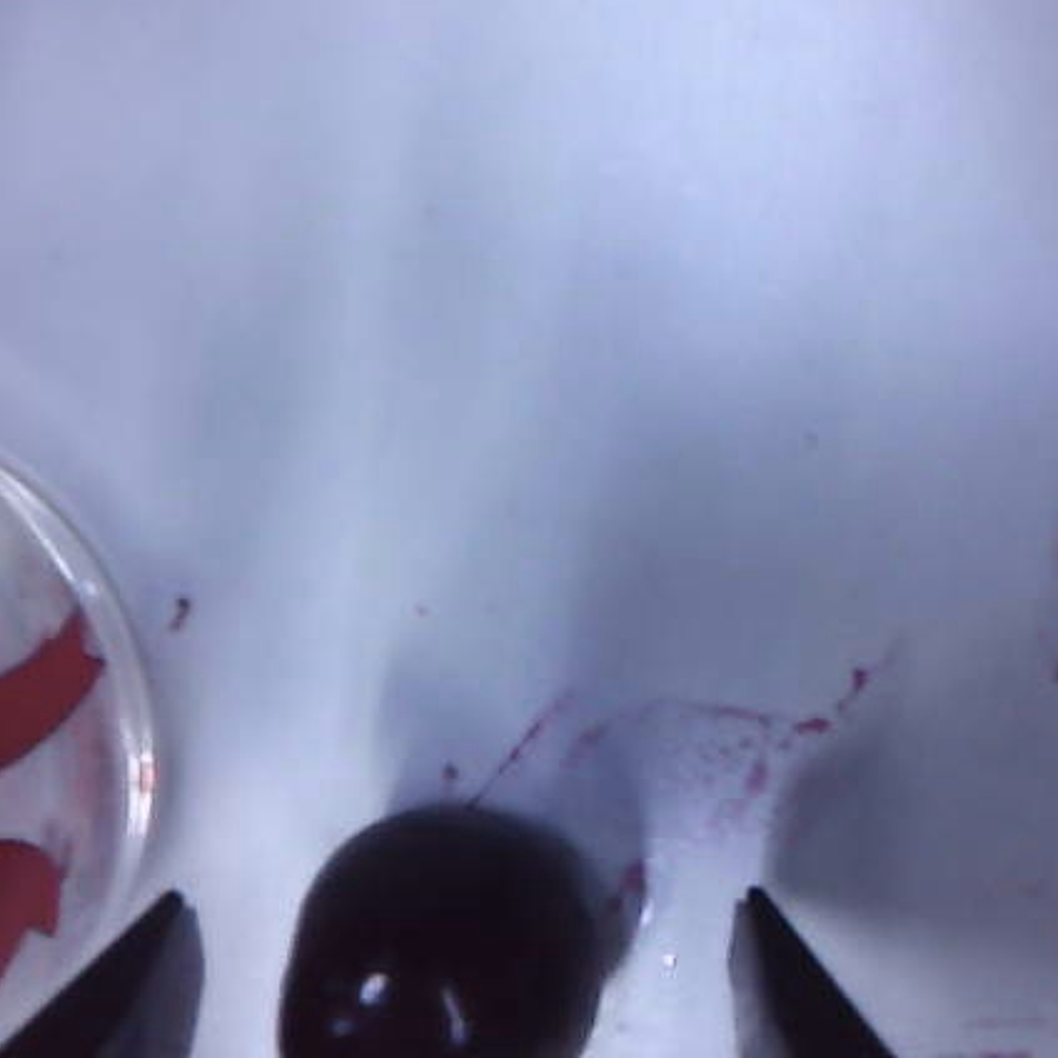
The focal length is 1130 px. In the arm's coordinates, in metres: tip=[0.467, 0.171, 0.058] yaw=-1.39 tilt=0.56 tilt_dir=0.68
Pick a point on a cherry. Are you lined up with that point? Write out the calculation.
Cherry: pixel (440, 954)
Spot straight below the gripper: (513, 846)
Gap right in the picture ≈ -0.004 m
Gap up in the picture ≈ -0.007 m
Picture right, in the arm's axes = (cos(yaw), sin(yaw)) = (cos(-1.39), sin(-1.39)) = (0.180, -0.984)
Picture up, in the arm's axes = (-sin(yaw), cos(yaw)) = (0.984, 0.180)
Move = gap right * picture right + gap up * picture up = -0.004 * (0.180, -0.984) + (-0.007) * (0.984, 0.180) = (-0.008, 0.003) m
Goal = tip + move = (0.467, 0.171) + (-0.008, 0.003) = (0.459, 0.174) m
Length of the move = sqrt((-0.008)^2 + 0.003^2) = 0.009 m
Lined up (within 0.02 m)? 0.009 < 0.02, so yes
